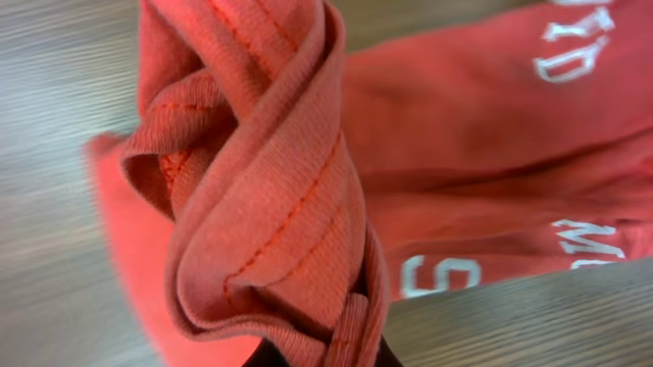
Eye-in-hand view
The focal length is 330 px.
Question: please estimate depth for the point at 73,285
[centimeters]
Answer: approx. 18.0 centimetres

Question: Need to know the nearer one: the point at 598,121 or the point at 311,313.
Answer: the point at 311,313

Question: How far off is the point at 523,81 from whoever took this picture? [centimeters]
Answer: approx. 19.2 centimetres

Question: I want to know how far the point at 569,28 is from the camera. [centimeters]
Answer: approx. 19.4 centimetres

